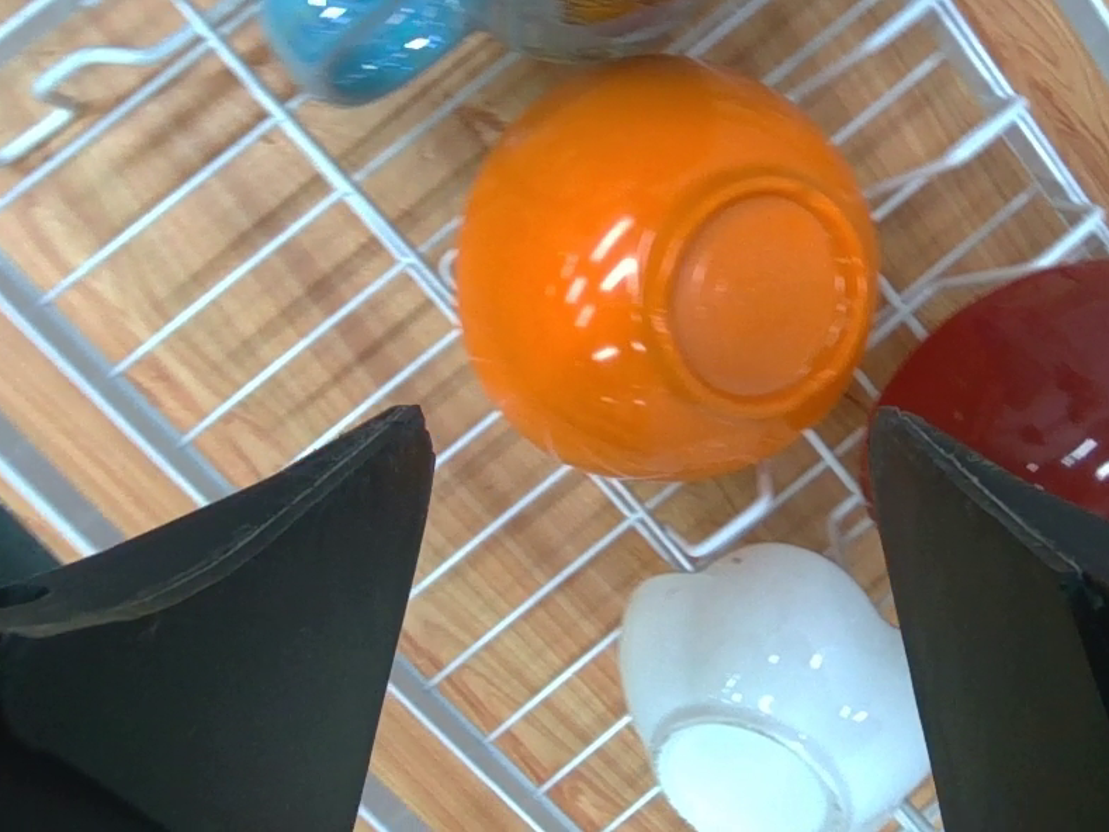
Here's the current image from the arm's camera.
- Is the dark red bowl located at <1095, 399> positioned on the right or on the left of the overturned orange bowl located at <665, 263>, as seen in the image?
- right
- Toward the dark red bowl located at <1095, 399> in the image: is the overturned orange bowl located at <665, 263> moved up or down?
- down
- Would the overturned orange bowl located at <665, 263> turn out narrow enough for fingers spreading to 200 mm? Return a boolean.
- true
